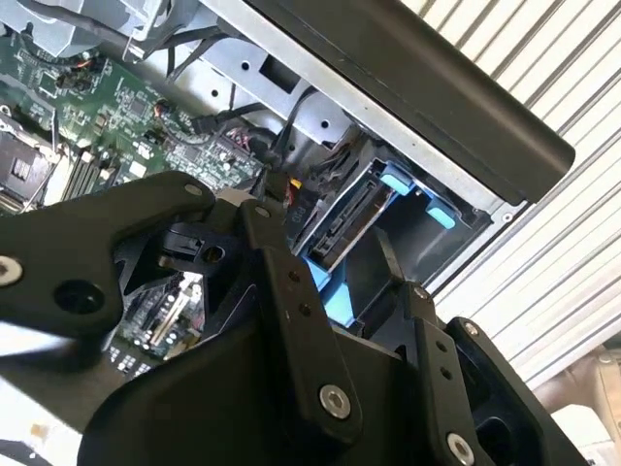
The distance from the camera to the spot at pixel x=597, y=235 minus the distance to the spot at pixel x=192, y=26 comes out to 15 cm.
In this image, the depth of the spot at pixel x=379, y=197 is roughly 21 cm.
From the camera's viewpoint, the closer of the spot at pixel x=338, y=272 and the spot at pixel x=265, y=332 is the spot at pixel x=265, y=332.
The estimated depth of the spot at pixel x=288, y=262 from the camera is 9 cm.
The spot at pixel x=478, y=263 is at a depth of 39 cm.
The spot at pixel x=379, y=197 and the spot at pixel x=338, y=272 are 6 cm apart.
